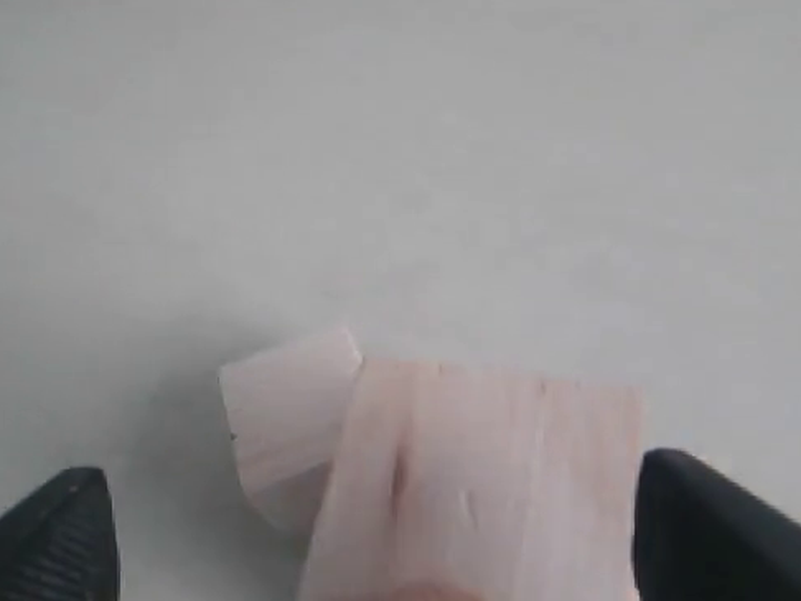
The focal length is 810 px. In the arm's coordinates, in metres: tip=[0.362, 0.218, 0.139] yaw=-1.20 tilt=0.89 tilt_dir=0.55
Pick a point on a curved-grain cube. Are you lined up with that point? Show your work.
Curved-grain cube: at (472, 524)
Going straight down, the gripper lands at: (403, 564)
Offset right in the image ≈ 0.013 m
Offset up in the image ≈ 0.007 m
Image right, in the arm's axes = (cos(yaw), sin(yaw)) = (cos(-1.20), sin(-1.20)) = (0.362, -0.932)
Image up, in the arm's axes = (-sin(yaw), cos(yaw)) = (0.932, 0.362)
Move = offset right × image right + offset up × image up = 0.013 × (0.362, -0.932) + 0.007 × (0.932, 0.362) = (0.011, -0.010) m
Target = tip + move = (0.362, 0.218) + (0.011, -0.010) = (0.373, 0.208) m
Distance to move = √(0.011² + (-0.010)²) = 0.015 m
Lined up (within 0.02 m)? 0.015 < 0.02, so yes
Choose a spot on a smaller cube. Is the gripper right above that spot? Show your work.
Smaller cube: at (284, 415)
Going straight down, the gripper lands at: (403, 564)
Offset right in the image ≈ -0.052 m
Offset up in the image ≈ 0.066 m
Image right, in the arm's axes = (cos(yaw), sin(yaw)) = (cos(-1.20), sin(-1.20)) = (0.362, -0.932)
Image up, in the arm's axes = (-sin(yaw), cos(yaw)) = (0.932, 0.362)
Move = offset right × image right + offset up × image up = -0.052 × (0.362, -0.932) + 0.066 × (0.932, 0.362) = (0.043, 0.072) m
Target = tip + move = (0.362, 0.218) + (0.043, 0.072) = (0.405, 0.290) m
Distance to move = √(0.043² + 0.072²) = 0.084 m
Lined up (within 0.02 m)? 0.084 ≥ 0.02, so no
